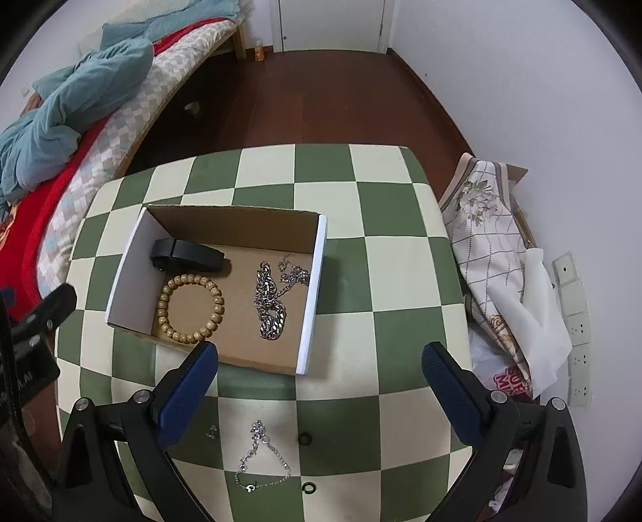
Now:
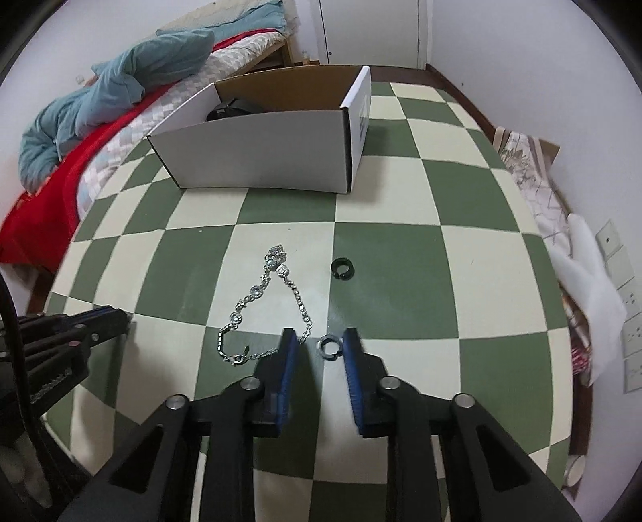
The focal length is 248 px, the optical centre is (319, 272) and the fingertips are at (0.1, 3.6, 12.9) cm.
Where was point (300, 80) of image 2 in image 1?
[249, 223]
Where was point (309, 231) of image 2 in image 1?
[278, 408]
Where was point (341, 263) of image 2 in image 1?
[303, 434]
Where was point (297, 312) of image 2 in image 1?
[280, 464]
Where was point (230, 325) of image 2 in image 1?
[240, 471]
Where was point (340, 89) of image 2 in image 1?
[298, 238]
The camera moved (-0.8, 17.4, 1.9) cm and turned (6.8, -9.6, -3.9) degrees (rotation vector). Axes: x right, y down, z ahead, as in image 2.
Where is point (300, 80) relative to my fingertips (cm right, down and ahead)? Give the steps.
In image 1: (249, 223)
Lens distortion: too large to triangulate
Estimated depth: about 19.9 cm
Right of the camera: about -2.0 cm
Down from the camera: about -19.8 cm
Offset = (right, down, depth) - fingertips = (-2.0, -19.8, 19.9) - (0.1, 3.6, 12.9) = (-2.1, -23.4, 7.0) cm
Would closing now pinch that exact spot? no
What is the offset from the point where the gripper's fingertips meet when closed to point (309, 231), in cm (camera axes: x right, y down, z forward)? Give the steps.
In image 1: (278, 408)
Lens distortion: too large to triangulate
Estimated depth: about 16.8 cm
Right of the camera = (x - centre x) * depth / focal length = (309 - 319) * 16.8 / 248 = -0.7 cm
Down from the camera = (y - centre y) * depth / focal length = (231 - 272) * 16.8 / 248 = -2.8 cm
Offset = (right, down, depth) - fingertips = (-0.7, -2.8, 16.8) - (0.1, 3.6, 12.9) = (-0.8, -6.4, 3.9) cm
Would closing now pinch that exact spot? no
